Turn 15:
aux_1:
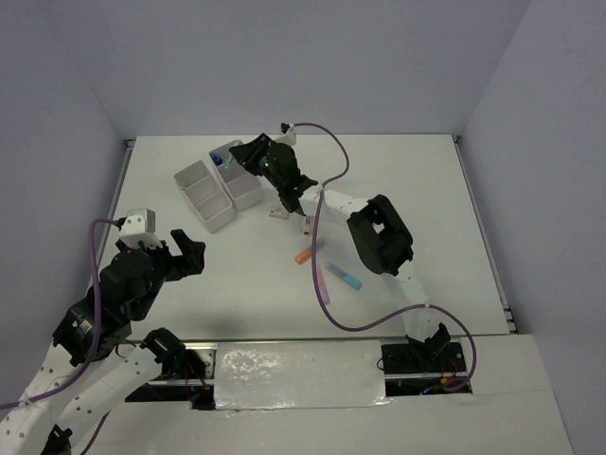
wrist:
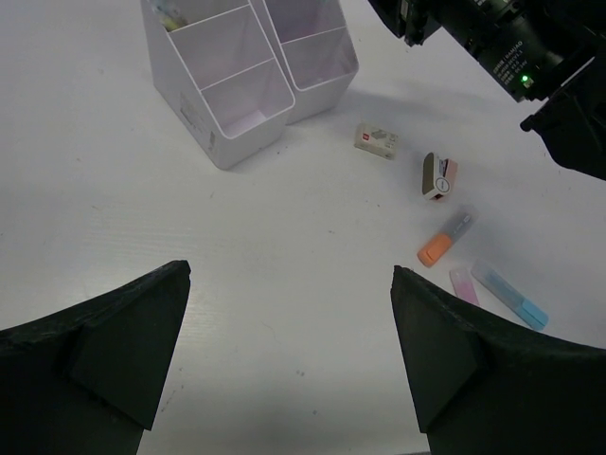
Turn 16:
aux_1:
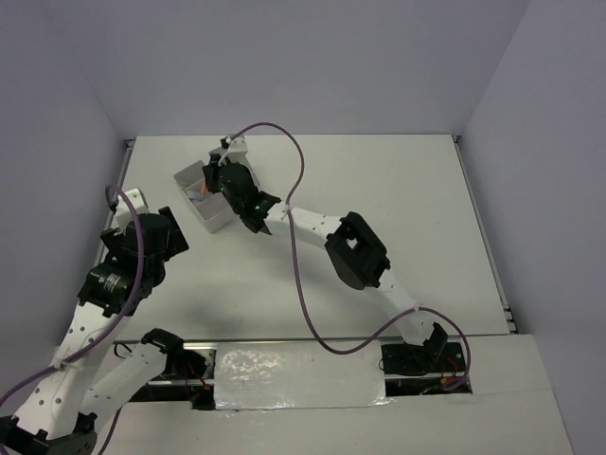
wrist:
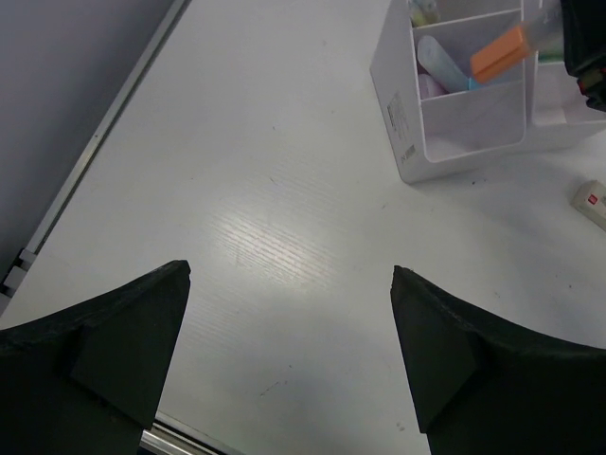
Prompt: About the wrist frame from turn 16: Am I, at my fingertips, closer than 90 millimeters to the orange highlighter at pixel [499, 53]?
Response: no

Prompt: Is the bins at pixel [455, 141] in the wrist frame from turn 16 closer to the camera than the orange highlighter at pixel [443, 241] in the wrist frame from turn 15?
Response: yes

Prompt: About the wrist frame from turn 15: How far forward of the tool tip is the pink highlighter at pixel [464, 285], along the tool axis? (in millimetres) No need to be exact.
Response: approximately 165 millimeters

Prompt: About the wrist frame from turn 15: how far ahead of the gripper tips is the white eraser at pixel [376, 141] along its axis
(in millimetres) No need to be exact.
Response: approximately 316 millimeters

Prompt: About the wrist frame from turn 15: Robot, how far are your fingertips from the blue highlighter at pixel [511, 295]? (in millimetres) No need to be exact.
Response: approximately 429 millimeters

